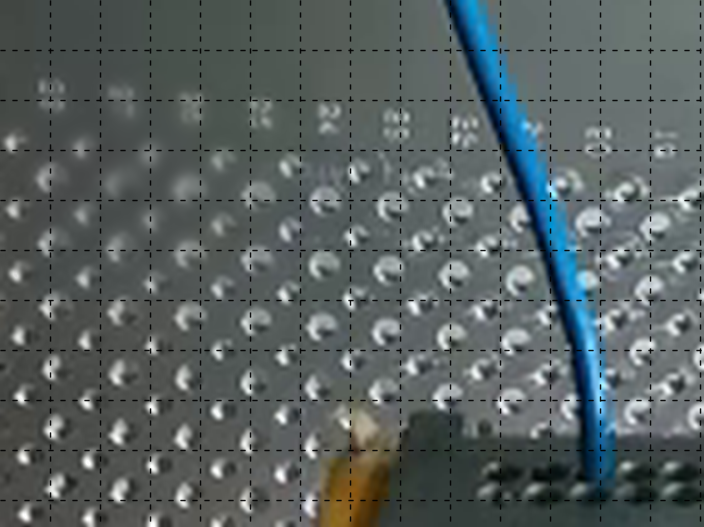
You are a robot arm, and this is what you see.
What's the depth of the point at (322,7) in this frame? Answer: 44 centimeters.
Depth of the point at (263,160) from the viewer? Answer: 45 centimeters.
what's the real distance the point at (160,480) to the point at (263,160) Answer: 11 centimeters.
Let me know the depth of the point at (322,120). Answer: 45 centimeters.
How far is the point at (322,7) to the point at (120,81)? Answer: 6 centimeters.
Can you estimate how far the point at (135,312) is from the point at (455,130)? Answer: 12 centimeters.
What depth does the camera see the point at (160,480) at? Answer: 49 centimeters.
